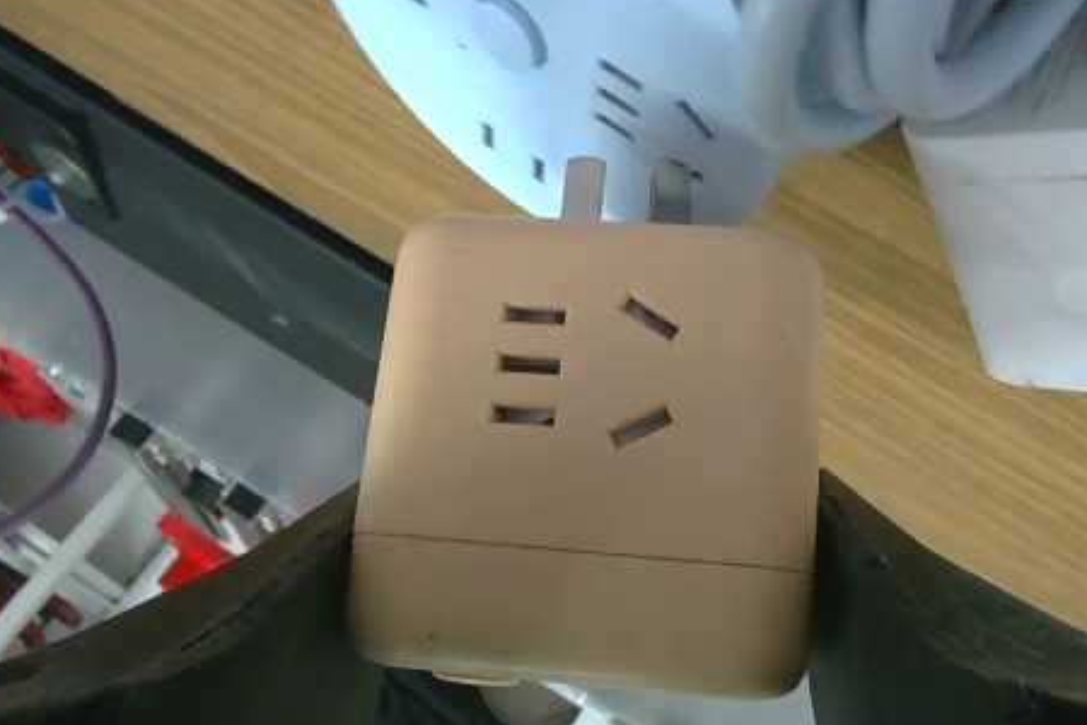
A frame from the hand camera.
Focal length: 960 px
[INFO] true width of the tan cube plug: 2.2 inches
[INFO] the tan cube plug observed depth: 4.6 inches
